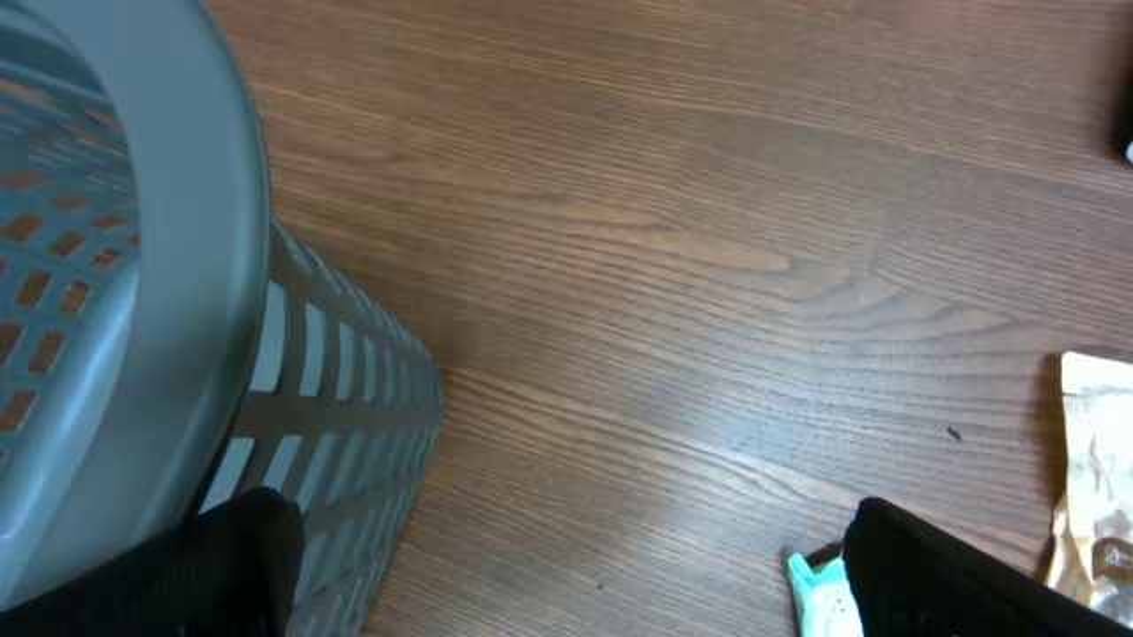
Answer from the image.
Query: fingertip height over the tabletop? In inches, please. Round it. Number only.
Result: 10
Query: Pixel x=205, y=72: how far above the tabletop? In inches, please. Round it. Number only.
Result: 11
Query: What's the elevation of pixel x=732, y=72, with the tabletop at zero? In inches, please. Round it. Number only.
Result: 0
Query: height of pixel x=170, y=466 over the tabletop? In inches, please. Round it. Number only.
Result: 11
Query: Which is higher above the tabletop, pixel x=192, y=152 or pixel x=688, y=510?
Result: pixel x=192, y=152
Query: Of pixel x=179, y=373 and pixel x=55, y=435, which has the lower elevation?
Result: pixel x=55, y=435
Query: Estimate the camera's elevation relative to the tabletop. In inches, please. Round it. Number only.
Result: 14
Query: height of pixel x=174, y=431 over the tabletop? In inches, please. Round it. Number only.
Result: 11
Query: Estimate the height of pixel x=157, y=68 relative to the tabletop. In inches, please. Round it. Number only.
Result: 11
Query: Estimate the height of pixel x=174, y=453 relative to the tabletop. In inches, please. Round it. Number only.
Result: 11
